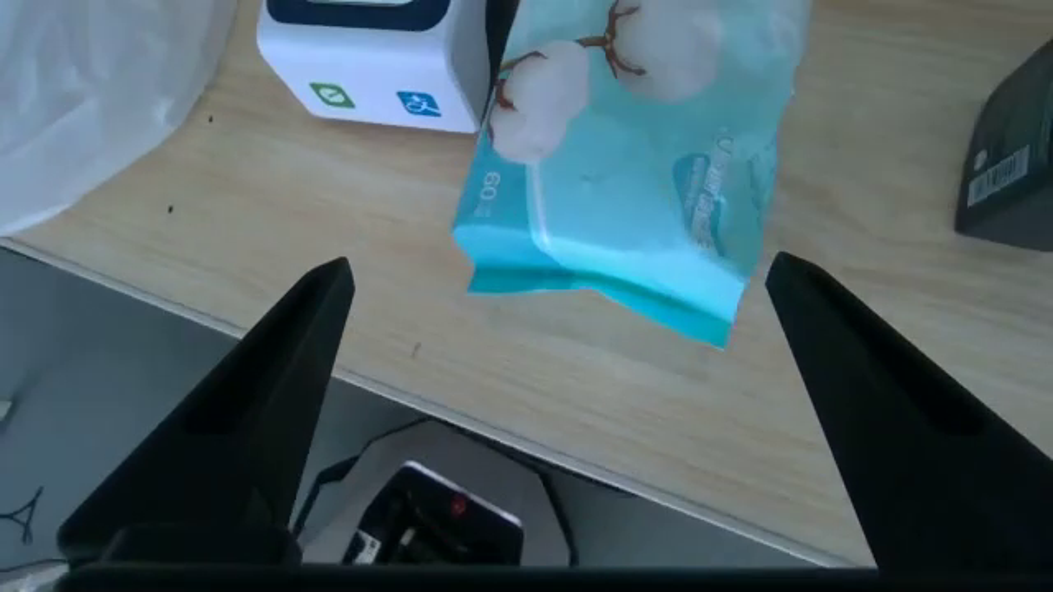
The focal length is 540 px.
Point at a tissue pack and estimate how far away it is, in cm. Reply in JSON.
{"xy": [634, 165], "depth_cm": 17.7}
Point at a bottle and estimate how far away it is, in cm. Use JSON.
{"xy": [1012, 157], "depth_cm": 18.8}
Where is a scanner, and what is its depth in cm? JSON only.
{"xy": [371, 60], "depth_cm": 21.9}
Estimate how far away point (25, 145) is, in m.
0.248
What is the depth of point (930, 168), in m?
0.225
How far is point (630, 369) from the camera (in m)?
0.229
